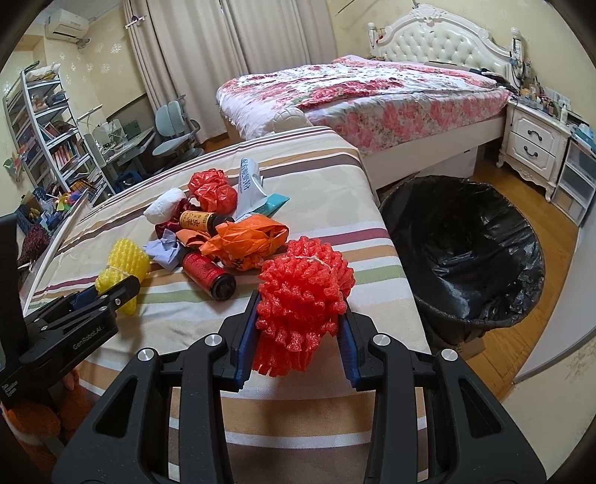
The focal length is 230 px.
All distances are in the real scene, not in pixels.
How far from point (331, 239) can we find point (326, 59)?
3.290 meters

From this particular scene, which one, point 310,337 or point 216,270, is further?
point 216,270

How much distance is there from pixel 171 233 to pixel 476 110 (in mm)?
1389

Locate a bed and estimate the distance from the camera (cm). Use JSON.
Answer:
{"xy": [373, 93], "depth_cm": 63.3}

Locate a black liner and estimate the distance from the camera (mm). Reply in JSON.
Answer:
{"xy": [469, 257], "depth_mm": 319}

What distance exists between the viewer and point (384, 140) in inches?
28.37

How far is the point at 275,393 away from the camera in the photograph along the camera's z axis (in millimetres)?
114

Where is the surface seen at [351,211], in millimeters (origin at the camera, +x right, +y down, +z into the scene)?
(50, -27, 213)

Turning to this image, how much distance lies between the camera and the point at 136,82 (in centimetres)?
169.5

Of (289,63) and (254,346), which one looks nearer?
(254,346)

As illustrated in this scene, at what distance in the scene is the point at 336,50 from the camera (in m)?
2.327

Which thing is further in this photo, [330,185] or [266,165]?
[266,165]

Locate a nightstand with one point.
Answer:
(533, 149)

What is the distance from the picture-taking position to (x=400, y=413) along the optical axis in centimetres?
4.3

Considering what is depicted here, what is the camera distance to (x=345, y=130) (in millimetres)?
637

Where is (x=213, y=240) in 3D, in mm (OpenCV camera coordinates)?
(-65, 0, 167)

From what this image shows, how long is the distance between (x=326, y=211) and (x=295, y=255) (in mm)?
116

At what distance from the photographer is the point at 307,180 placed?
0.266 meters

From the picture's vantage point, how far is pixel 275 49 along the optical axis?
2080 millimetres

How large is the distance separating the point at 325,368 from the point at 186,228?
19.9 centimetres
